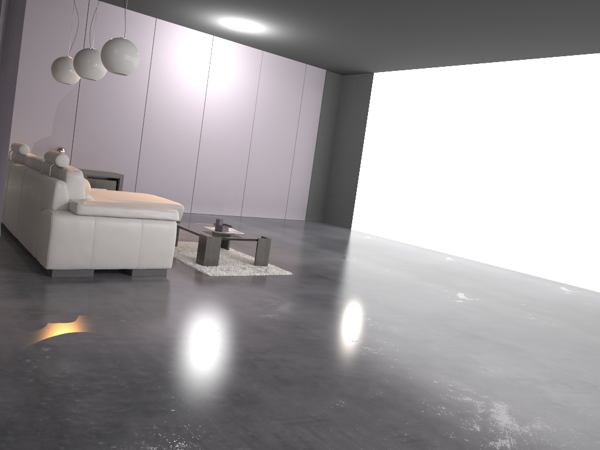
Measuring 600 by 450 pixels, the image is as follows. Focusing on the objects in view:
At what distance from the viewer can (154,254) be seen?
13.2ft

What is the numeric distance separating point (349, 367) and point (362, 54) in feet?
21.9

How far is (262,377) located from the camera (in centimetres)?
242

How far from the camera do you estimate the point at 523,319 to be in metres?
4.36

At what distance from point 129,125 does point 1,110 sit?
247 inches

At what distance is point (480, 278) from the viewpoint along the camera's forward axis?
6255 mm

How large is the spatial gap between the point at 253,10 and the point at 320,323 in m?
4.90

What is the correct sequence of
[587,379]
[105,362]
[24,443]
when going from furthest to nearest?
[587,379] > [105,362] > [24,443]

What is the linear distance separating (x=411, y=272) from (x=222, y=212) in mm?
4212

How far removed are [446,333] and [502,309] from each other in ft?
4.28

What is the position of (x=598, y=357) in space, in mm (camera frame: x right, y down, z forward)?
(2032, 1078, 3532)

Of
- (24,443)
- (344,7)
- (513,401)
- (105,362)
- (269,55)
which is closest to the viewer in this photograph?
(24,443)

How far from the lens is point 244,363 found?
101 inches

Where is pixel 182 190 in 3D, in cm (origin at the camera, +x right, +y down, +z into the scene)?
(-196, -15, 866)

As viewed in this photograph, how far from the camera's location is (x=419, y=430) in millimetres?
2104

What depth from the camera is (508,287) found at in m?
5.87

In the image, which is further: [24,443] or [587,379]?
[587,379]

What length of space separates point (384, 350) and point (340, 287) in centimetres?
154

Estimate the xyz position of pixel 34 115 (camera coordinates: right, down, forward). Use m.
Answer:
(-3.68, -1.16, 7.18)

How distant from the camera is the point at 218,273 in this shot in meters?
4.40

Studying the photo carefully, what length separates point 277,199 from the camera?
9.87 meters

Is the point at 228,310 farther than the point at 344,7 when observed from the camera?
No

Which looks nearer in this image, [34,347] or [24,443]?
[24,443]
